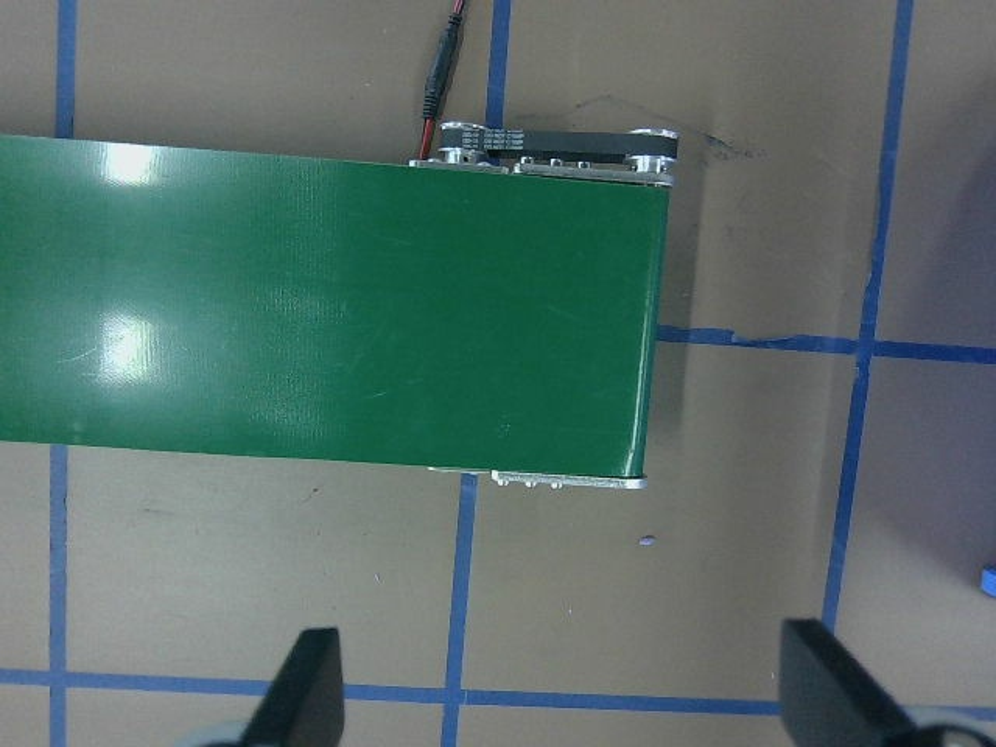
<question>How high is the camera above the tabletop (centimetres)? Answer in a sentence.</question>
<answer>The lens's height over the tabletop is 43.0 cm.</answer>
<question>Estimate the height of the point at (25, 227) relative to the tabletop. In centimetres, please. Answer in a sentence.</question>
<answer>Measured up from the tabletop, the point at (25, 227) is at 6.9 cm.</answer>
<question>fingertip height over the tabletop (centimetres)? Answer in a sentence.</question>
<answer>To bring its tips level with the tabletop, the hand must descend 28.0 cm.</answer>
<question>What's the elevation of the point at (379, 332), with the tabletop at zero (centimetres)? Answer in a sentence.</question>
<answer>Relative to the tabletop, the height of the point at (379, 332) is 6.9 cm.</answer>
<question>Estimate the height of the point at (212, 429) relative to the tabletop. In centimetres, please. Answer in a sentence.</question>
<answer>The point at (212, 429) is 7.1 cm above the tabletop.</answer>
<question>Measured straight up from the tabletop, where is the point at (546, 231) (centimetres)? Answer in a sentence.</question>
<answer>Measured up from the tabletop, the point at (546, 231) is at 6.9 cm.</answer>
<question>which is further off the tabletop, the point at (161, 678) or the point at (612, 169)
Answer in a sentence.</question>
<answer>Of the point at (161, 678) and the point at (612, 169), the point at (612, 169) is higher.</answer>
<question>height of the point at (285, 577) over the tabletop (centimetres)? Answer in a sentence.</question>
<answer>Relative to the tabletop, the height of the point at (285, 577) is 0.0 cm.</answer>
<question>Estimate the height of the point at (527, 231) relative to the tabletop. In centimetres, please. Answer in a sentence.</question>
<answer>Measured up from the tabletop, the point at (527, 231) is at 6.9 cm.</answer>
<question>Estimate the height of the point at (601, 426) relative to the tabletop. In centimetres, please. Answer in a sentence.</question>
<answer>Measured up from the tabletop, the point at (601, 426) is at 6.9 cm.</answer>
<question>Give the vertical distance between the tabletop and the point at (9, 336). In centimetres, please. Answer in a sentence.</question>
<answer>Relative to the tabletop, the height of the point at (9, 336) is 7.0 cm.</answer>
